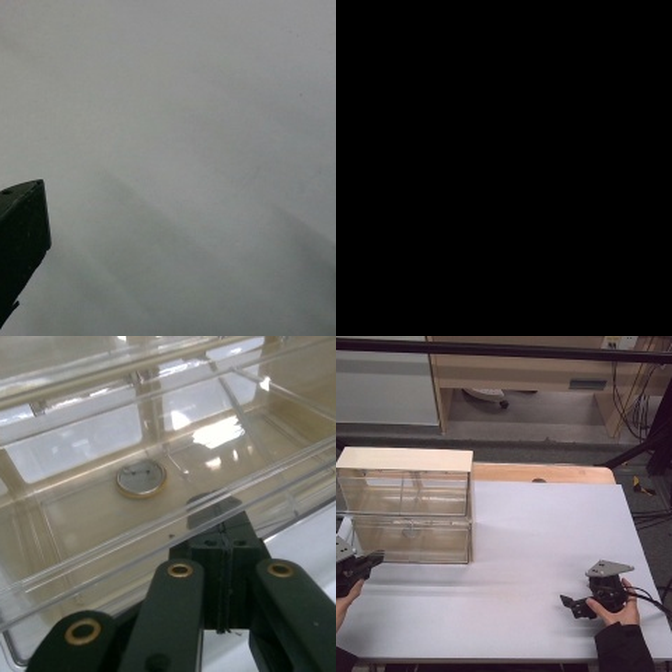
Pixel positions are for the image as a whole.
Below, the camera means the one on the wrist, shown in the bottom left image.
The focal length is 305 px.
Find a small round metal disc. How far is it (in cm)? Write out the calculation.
Location: (141, 479)
Edges: (119, 487), (164, 473)
Apparent size = sqrt((164 - 119)**2 + (487 - 473)**2) = 47 px
Actual size ~ 4.0 cm
Depth = focal length * actual size / apparent size = 305 * 4.0 / 47 = 26.0 cm
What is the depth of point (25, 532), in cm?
23.1
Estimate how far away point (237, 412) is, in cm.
31.4
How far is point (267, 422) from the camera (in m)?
0.306
